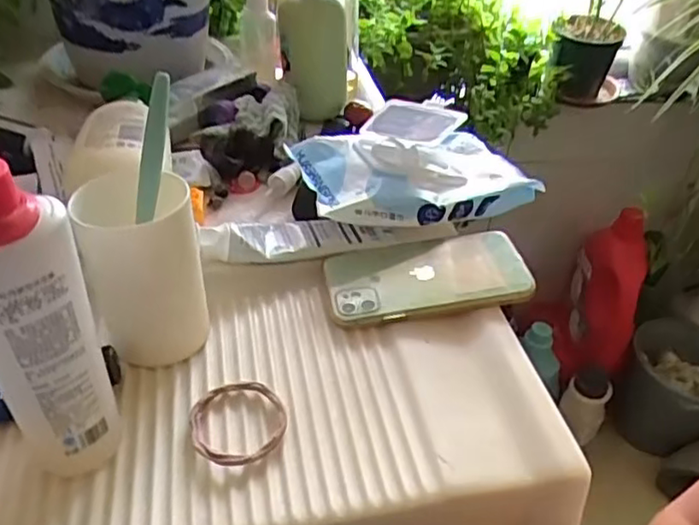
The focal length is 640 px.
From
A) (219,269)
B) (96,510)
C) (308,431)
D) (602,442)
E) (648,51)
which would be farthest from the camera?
(602,442)

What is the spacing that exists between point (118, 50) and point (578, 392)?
1.22m

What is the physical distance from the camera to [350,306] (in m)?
0.46

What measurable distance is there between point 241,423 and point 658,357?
1543mm

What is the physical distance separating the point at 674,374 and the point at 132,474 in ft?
5.09

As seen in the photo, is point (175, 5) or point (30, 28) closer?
point (175, 5)

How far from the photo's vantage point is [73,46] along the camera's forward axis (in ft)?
2.33

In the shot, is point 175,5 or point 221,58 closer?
point 175,5

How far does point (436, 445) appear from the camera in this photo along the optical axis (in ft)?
1.25

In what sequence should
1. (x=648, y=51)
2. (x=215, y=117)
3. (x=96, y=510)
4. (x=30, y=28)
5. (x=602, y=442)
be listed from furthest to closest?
(x=602, y=442), (x=648, y=51), (x=30, y=28), (x=215, y=117), (x=96, y=510)

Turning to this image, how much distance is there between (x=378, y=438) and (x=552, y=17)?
115.5cm

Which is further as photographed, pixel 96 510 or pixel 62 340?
pixel 96 510

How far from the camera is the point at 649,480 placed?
1.50m

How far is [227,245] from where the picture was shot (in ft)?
1.58

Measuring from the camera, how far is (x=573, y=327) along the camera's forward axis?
1.65m

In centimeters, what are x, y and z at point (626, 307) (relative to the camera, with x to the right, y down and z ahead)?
(62.2, 10.1, 143.3)

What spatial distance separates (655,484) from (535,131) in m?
0.86

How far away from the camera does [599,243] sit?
1.38m

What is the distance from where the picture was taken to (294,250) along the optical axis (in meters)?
0.50

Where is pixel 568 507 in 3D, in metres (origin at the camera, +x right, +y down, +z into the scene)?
(0.126, 0.141, 0.369)

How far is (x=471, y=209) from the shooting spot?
1.755 ft

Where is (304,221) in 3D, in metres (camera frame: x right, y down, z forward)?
(-0.037, -0.034, 0.529)

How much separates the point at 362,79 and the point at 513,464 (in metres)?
0.56
